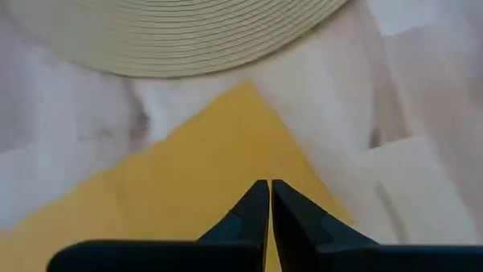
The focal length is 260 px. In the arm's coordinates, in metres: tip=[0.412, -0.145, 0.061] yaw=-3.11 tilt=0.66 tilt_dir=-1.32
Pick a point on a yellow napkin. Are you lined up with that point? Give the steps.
Yellow napkin: at (161, 197)
Where the gripper would land, going straight down: (279, 205)
Offset right in the image ≈ -0.082 m
Offset up in the image ≈ 0.007 m
Image right, in the arm's axes = (cos(yaw), sin(yaw)) = (cos(-3.11), sin(-3.11)) = (-1.000, -0.032)
Image up, in the arm's axes = (-sin(yaw), cos(yaw)) = (0.032, -1.000)
Move = offset right × image right + offset up × image up = -0.082 × (-1.000, -0.032) + 0.007 × (0.032, -1.000) = (0.082, -0.004) m
Target = tip + move = (0.412, -0.145) + (0.082, -0.004) = (0.494, -0.149) m
Length of the move = √(0.082² + (-0.004)²) = 0.082 m
Lined up (within 0.02 m)? 0.082 ≥ 0.02, so no
